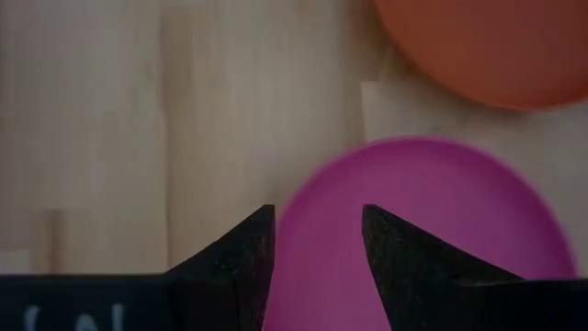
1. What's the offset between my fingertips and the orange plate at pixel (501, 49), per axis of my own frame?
14 centimetres right, 6 centimetres up and 13 centimetres forward to get there.
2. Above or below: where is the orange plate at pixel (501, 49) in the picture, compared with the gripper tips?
The orange plate at pixel (501, 49) appears above the gripper tips in the picture.
